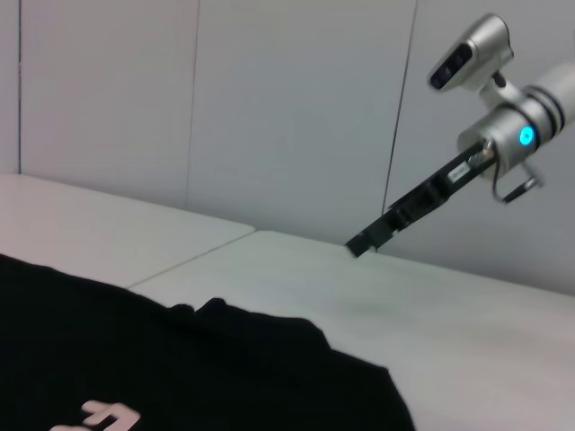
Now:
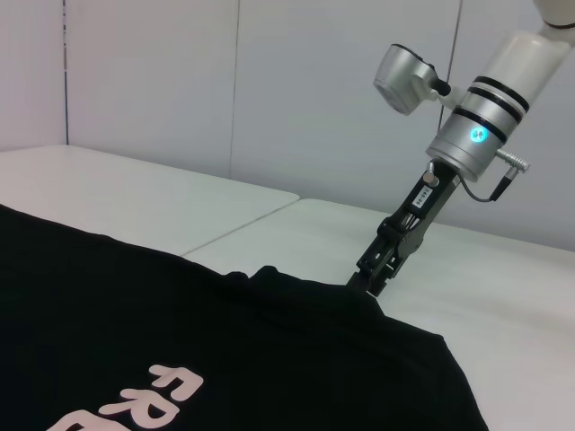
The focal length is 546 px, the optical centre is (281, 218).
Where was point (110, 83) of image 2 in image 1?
[65, 112]
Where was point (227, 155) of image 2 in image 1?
[183, 187]
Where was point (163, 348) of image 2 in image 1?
[99, 383]
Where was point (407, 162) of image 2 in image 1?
[360, 196]
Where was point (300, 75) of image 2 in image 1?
[257, 110]
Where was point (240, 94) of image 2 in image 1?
[197, 127]
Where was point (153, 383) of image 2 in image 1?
[85, 421]
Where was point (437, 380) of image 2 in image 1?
[379, 413]
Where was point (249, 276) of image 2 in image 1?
[195, 308]
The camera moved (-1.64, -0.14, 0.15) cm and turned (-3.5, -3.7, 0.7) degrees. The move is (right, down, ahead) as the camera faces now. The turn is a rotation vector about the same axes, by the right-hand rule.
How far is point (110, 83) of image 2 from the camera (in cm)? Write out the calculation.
In image 1: (65, 112)
Lens distortion: small
Corrected for the turn = (65, 112) rotated by (3.5, 3.7, -0.7) degrees = (101, 82)
Parallax in x = 101 - 110 = -9 px, too small to triangulate
Depth: about 105.5 cm
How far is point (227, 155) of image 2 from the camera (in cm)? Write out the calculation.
In image 1: (183, 187)
Lens distortion: small
Corrected for the turn = (183, 187) rotated by (3.5, 3.7, -0.7) degrees = (218, 155)
Parallax in x = 218 - 227 = -9 px, too small to triangulate
Depth: about 100.4 cm
